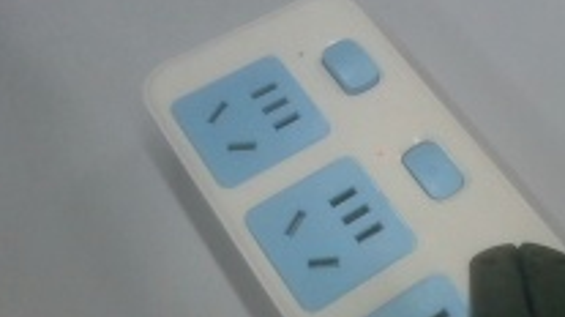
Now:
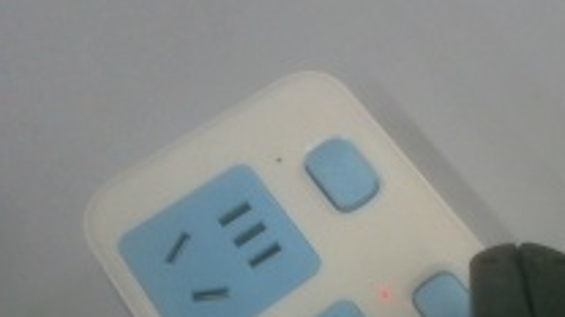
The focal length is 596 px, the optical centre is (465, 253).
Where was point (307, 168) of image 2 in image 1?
[323, 60]
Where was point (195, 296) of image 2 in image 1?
[229, 147]
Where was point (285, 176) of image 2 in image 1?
[305, 65]
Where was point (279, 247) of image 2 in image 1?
[298, 116]
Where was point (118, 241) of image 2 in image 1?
[171, 105]
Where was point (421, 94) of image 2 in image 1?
[419, 31]
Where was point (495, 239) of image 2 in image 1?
[474, 144]
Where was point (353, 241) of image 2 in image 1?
[357, 115]
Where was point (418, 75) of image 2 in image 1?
[417, 16]
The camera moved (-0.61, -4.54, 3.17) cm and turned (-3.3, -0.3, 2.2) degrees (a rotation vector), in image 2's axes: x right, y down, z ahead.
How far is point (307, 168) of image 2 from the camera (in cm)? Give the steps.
Same point in image 1: (323, 60)
Lens distortion: small
Corrected for the turn = (323, 60) rotated by (3.3, 0.3, -2.2) degrees = (315, 27)
Disparity in y = 27 - 168 = -141 px
Pixels from centre = 27 - 253 = -226 px
Depth = (focal length * move down - pixels from centre * move ahead) / disparity = (596 * (-4.54) - (-226) * 3.17) / (-141) = (-2705.84 - (-716.42)) / (-141) = -1989.42 / (-141) = 14.1 cm
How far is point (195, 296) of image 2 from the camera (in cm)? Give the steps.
Same point in image 1: (229, 147)
Lens distortion: small
Corrected for the turn = (229, 147) rotated by (3.3, 0.3, -2.2) degrees = (225, 121)
Disparity in y = 121 - 296 = -175 px
Pixels from centre = 121 - 253 = -132 px
Depth = (focal length * move down - pixels from centre * move ahead) / disparity = (596 * (-4.54) - (-132) * 3.17) / (-175) = (-2705.84 - (-418.44)) / (-175) = -2287.4 / (-175) = 13.1 cm
